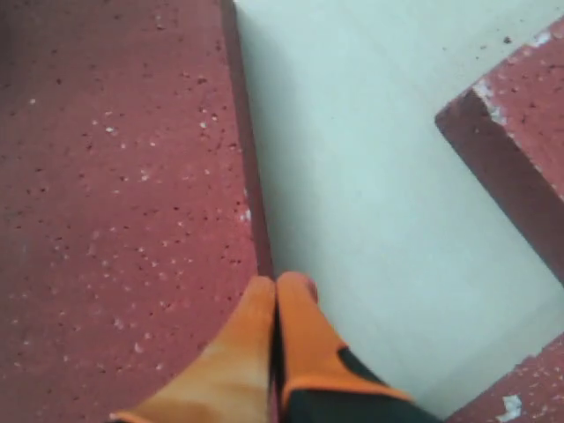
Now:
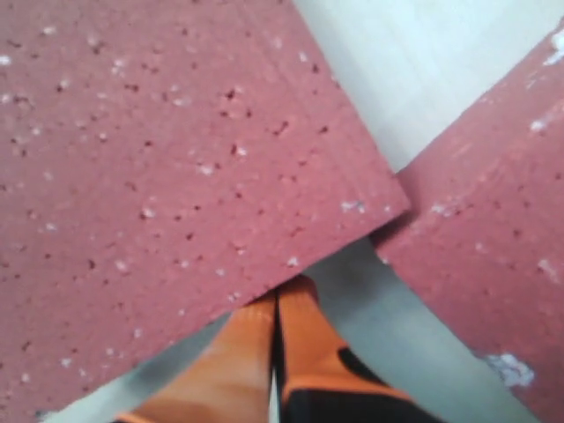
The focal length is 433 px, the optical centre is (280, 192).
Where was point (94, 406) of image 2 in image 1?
out of view
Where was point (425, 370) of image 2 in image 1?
out of view
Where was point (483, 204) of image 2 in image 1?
out of view
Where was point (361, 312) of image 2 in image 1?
out of view
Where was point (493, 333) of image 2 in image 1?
out of view
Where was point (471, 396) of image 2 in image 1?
out of view
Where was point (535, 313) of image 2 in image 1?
out of view
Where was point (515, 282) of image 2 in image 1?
out of view
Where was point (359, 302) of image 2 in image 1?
out of view
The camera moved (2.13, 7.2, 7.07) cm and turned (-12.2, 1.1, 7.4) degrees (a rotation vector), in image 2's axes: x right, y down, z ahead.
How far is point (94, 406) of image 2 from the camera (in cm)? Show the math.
In image 1: out of view, so can't triangulate
Depth by eye ~ 16.4 cm
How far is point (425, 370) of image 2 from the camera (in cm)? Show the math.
In image 1: out of view, so can't triangulate
Depth by eye ~ 15.2 cm
